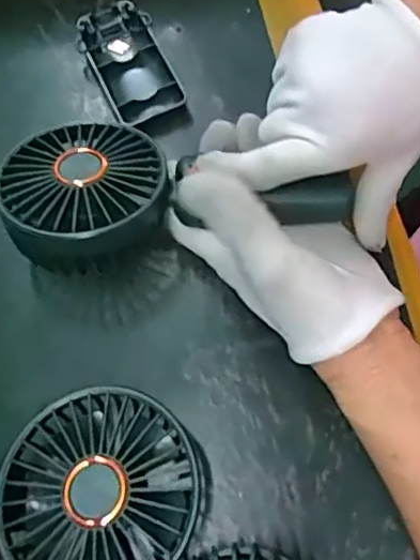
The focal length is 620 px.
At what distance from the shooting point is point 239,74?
15.73 inches

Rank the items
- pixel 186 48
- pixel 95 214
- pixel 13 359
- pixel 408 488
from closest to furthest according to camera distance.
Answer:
pixel 408 488, pixel 95 214, pixel 13 359, pixel 186 48

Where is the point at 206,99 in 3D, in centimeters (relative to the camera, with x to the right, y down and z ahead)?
(-0.2, -12.0, 40.0)

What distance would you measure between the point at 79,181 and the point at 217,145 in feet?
0.278

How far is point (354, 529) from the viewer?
31.8cm

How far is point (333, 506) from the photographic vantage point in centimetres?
32.1

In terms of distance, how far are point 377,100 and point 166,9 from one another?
0.209 meters

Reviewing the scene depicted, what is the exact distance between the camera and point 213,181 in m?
0.276

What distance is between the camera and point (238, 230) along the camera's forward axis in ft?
0.913

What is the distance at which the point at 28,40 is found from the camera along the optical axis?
41.9 centimetres

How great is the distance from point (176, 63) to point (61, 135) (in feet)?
0.359

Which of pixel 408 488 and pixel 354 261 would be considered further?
pixel 354 261

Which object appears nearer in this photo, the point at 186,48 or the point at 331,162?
the point at 331,162

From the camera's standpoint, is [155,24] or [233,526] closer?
[233,526]

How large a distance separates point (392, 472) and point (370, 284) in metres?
0.085

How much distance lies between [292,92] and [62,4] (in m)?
0.223

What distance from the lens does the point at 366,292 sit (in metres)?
0.298

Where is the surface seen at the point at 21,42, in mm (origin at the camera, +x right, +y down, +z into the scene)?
(-131, -165, 419)

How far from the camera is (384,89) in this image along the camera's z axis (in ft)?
0.936

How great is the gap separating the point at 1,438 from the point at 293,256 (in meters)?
0.180

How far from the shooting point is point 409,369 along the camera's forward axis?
295 millimetres

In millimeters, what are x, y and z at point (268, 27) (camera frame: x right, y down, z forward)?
(41, -176, 413)

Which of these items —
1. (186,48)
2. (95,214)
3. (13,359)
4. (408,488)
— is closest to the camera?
(408,488)
